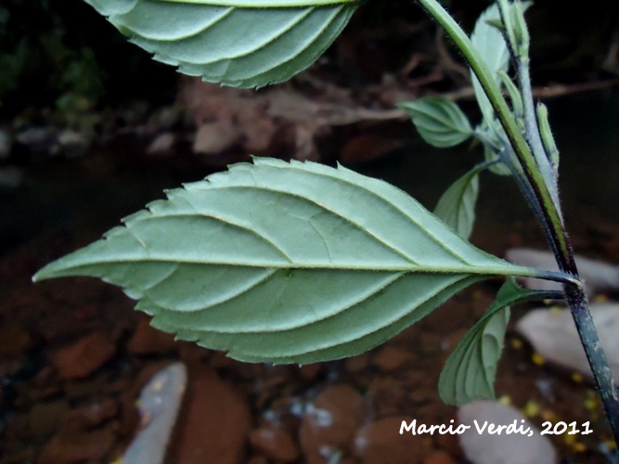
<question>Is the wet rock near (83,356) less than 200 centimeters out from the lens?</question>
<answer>yes</answer>
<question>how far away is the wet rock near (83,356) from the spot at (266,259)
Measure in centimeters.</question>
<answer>Approximately 65.0 centimeters.</answer>
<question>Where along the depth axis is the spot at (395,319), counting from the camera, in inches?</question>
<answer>The depth is 16.7 inches.</answer>
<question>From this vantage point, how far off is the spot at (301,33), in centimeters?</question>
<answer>I'd say 43.7 centimeters.</answer>
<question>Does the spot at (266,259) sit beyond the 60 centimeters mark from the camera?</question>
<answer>no</answer>
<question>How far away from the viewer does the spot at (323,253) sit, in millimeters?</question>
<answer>Roughly 419 millimeters from the viewpoint.</answer>
